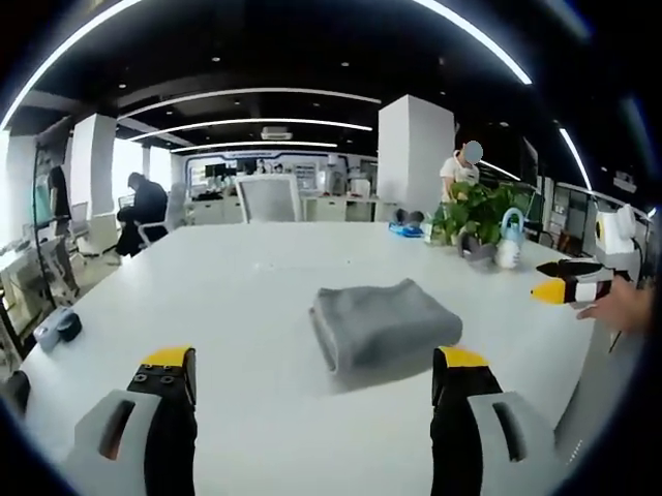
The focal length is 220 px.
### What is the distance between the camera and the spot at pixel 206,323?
Approximately 29.6 centimeters.

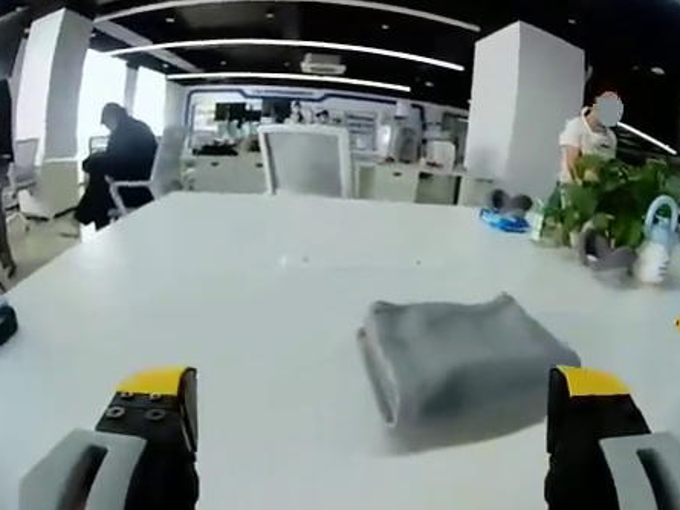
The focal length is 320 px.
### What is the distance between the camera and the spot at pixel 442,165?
Approximately 301.6 centimeters.

